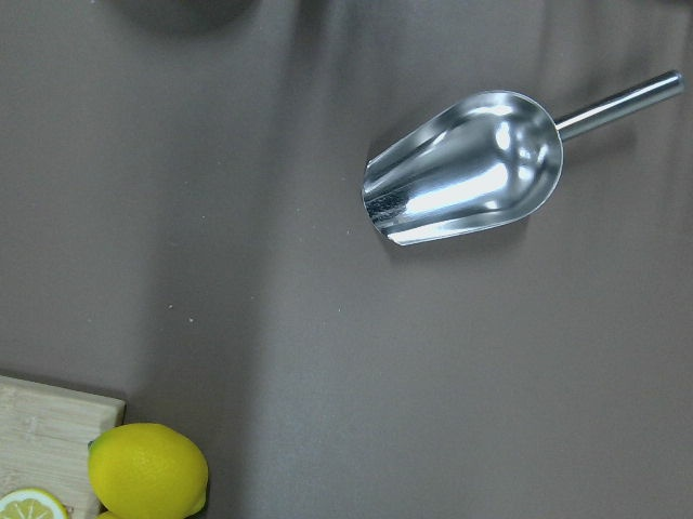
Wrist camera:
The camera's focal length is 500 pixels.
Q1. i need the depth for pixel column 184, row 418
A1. 402 millimetres.

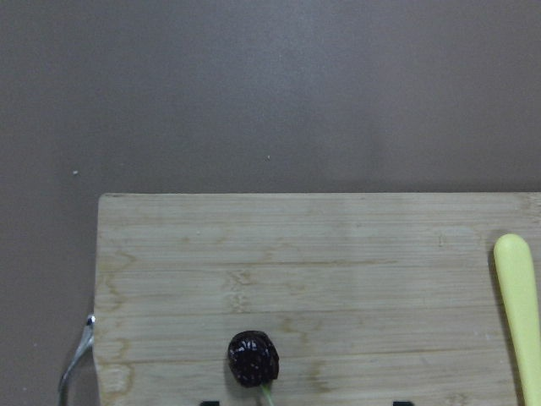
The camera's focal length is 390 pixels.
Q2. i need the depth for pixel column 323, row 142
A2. 240 millimetres.

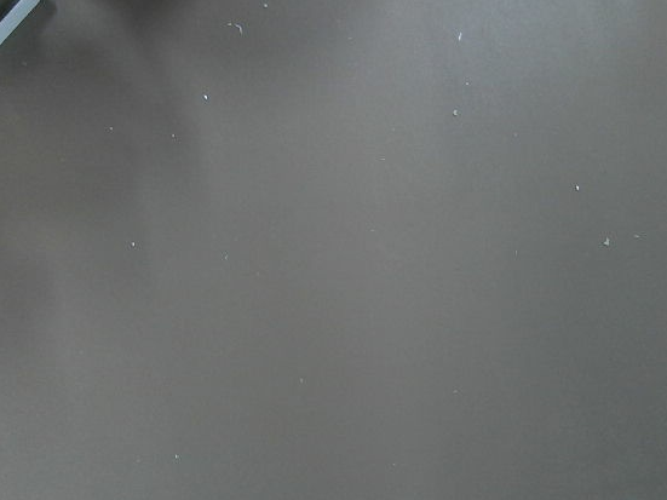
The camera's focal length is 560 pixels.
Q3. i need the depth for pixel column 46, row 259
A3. 358 millimetres.

